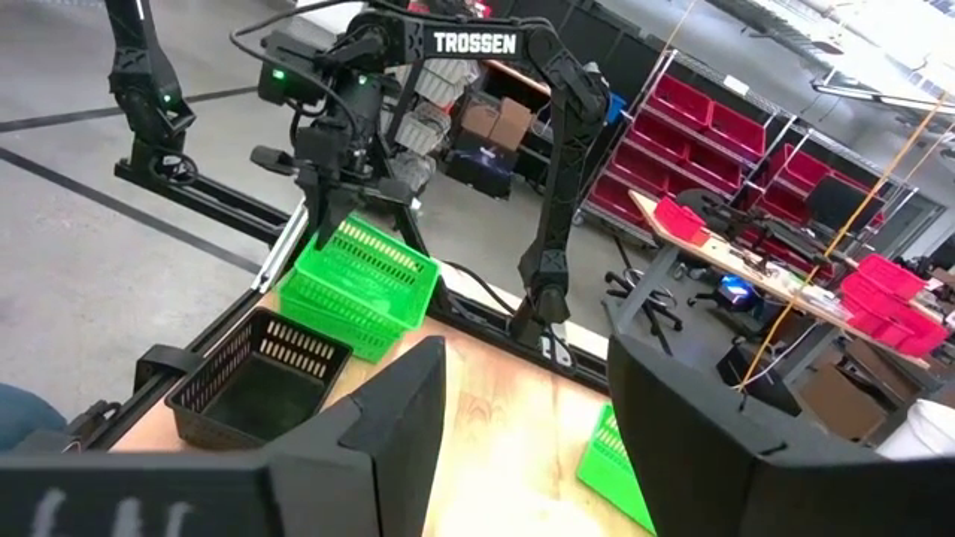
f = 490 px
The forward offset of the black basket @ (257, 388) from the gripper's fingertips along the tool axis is 31.1 cm.
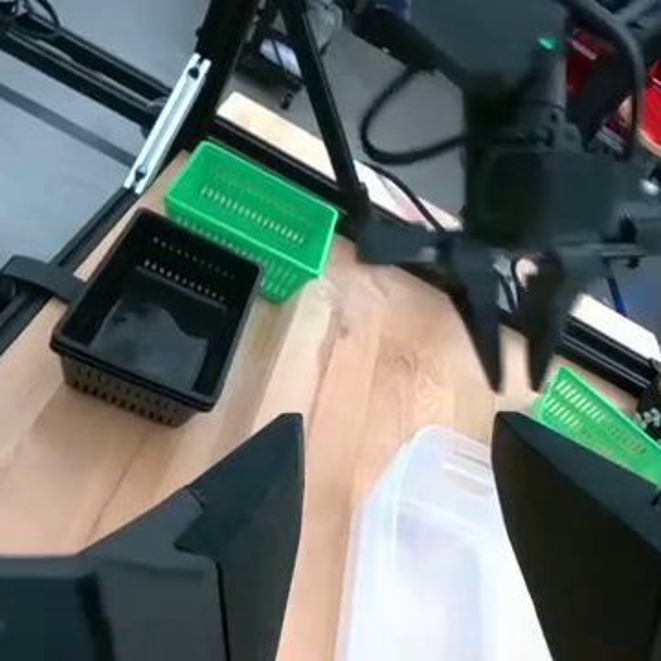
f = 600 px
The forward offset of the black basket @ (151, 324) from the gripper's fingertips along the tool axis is 35.4 cm.
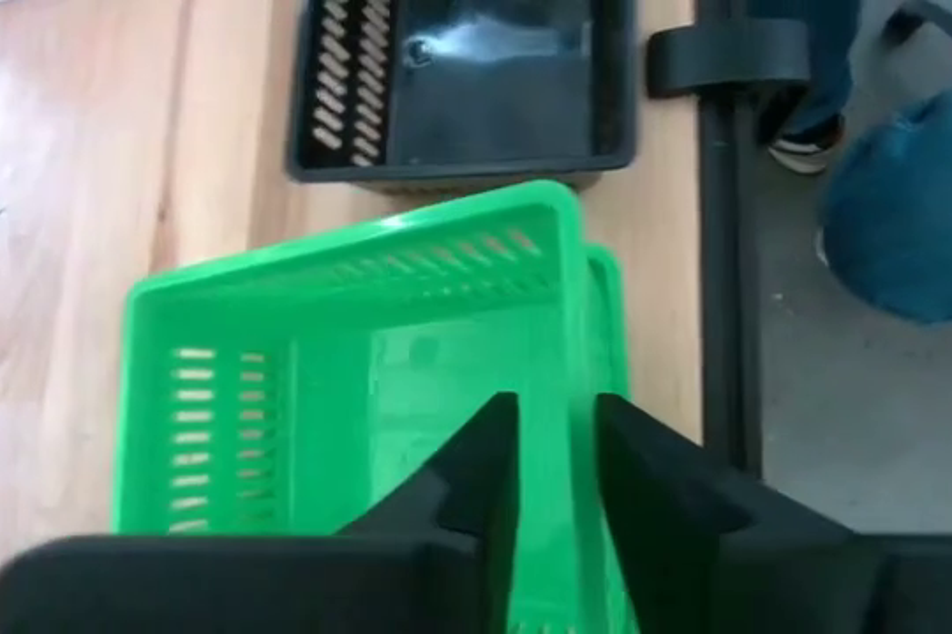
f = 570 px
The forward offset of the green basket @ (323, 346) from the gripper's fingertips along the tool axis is 11.4 cm.
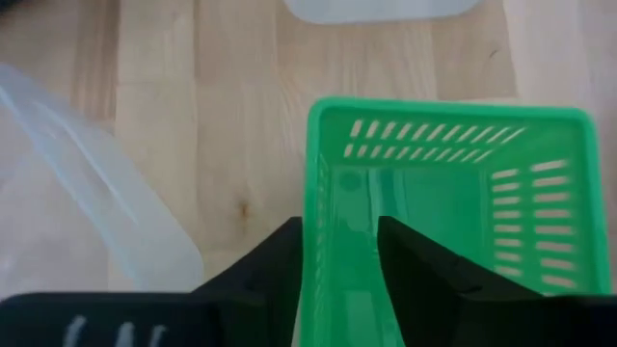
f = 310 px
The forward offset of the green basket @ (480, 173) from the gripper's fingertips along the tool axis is 6.0 cm.
